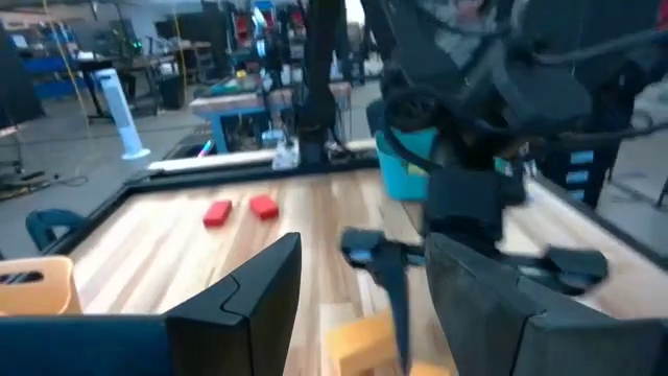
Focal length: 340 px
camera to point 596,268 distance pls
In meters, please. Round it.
~0.21 m.

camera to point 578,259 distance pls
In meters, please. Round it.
~0.22 m.

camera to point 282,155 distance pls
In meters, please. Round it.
~0.71 m.

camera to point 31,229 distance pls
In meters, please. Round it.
~0.52 m.

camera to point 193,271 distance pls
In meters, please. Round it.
~0.43 m.

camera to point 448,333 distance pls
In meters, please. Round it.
~0.09 m.

